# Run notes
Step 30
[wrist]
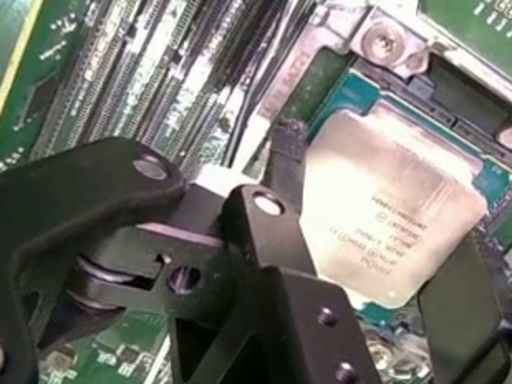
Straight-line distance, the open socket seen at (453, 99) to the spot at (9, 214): 0.10 m.
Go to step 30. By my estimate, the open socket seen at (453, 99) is 0.14 m from the camera.
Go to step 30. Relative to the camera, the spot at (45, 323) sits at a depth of 0.10 m.
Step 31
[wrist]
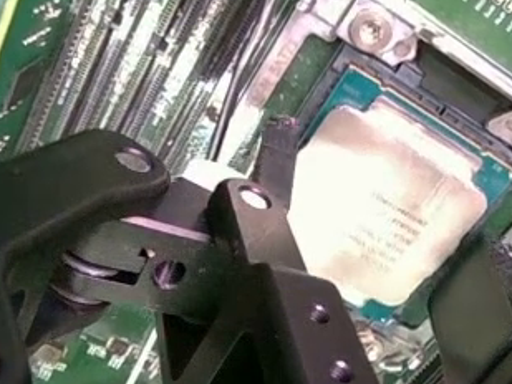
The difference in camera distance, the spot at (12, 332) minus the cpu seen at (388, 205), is -0.08 m.
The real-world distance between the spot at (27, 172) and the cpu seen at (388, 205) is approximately 0.08 m.
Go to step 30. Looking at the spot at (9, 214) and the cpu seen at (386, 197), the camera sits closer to the spot at (9, 214).
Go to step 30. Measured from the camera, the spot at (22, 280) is 0.08 m away.
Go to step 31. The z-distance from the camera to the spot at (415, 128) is 0.14 m.
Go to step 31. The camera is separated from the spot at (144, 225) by 0.10 m.
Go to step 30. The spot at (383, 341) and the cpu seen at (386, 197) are 0.05 m apart.
